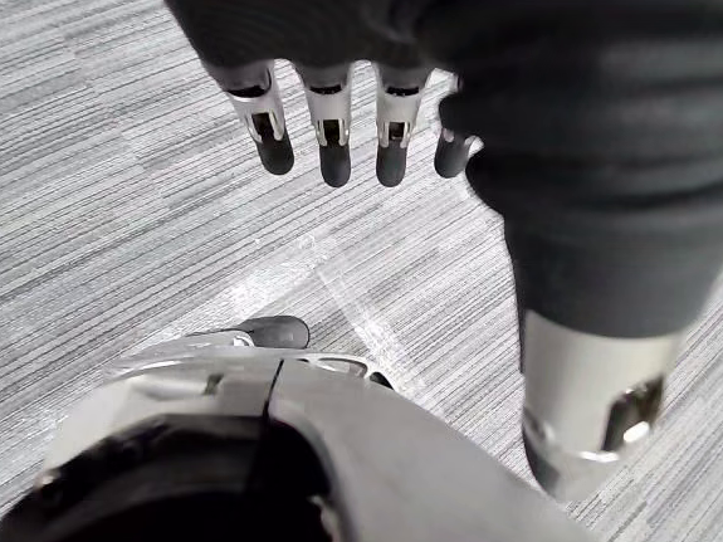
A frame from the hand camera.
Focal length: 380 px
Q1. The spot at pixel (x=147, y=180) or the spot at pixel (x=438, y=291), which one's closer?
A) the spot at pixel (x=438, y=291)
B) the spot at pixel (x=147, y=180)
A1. B

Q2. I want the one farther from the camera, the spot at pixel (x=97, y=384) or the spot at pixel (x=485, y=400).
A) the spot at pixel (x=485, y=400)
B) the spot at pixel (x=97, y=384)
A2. A

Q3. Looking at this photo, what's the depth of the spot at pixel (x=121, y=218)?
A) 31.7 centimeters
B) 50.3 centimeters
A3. B

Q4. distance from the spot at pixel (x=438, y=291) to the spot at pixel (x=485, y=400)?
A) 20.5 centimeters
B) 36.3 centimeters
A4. A

